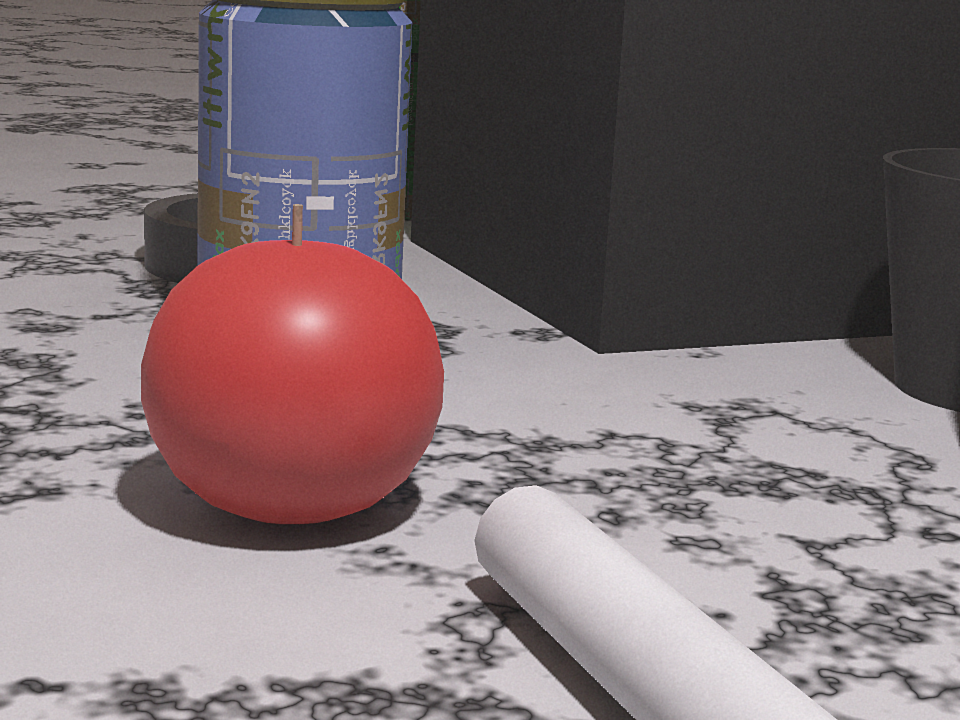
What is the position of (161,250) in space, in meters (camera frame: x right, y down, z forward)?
(-0.131, -0.045, 0.673)

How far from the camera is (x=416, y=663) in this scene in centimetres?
35.0

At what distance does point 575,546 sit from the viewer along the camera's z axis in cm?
35.2

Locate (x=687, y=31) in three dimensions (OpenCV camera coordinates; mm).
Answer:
(73, -116, 576)

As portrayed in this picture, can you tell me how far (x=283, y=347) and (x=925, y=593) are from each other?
0.550 ft

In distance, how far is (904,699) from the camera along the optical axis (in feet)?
1.133

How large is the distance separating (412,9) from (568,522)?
0.482 meters

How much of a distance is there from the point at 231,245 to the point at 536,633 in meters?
0.241

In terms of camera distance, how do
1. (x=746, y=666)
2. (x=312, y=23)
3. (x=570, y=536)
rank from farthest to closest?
1. (x=312, y=23)
2. (x=570, y=536)
3. (x=746, y=666)

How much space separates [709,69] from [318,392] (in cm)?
25.8

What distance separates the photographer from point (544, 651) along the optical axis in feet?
1.176

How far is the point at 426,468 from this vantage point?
469 millimetres

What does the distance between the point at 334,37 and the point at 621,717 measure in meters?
0.285

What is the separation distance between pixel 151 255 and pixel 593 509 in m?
0.303

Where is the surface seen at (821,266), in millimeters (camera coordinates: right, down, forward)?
(131, -36, 626)

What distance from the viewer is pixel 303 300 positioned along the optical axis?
0.390 metres

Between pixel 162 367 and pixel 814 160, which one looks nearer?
pixel 162 367

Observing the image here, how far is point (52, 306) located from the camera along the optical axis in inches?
24.53

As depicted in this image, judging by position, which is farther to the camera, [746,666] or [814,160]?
[814,160]

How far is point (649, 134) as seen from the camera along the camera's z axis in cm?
58.2

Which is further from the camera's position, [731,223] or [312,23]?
[731,223]

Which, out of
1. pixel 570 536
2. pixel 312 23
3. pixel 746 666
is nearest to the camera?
pixel 746 666

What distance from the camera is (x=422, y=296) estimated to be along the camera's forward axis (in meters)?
0.670
